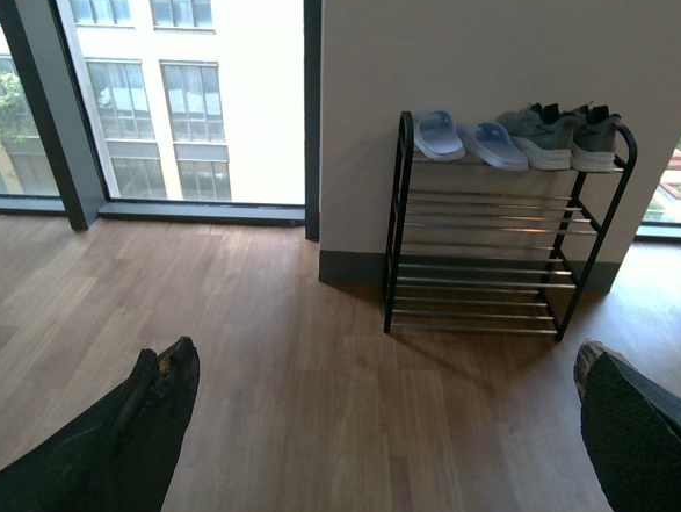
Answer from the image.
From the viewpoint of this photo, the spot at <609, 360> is 9.0 centimeters away.
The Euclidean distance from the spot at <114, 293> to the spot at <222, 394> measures 51.8 centimeters.
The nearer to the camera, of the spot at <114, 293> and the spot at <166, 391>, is the spot at <166, 391>.
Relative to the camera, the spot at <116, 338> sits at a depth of 114.0 centimeters.
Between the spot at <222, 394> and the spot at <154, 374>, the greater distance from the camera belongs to the spot at <222, 394>.
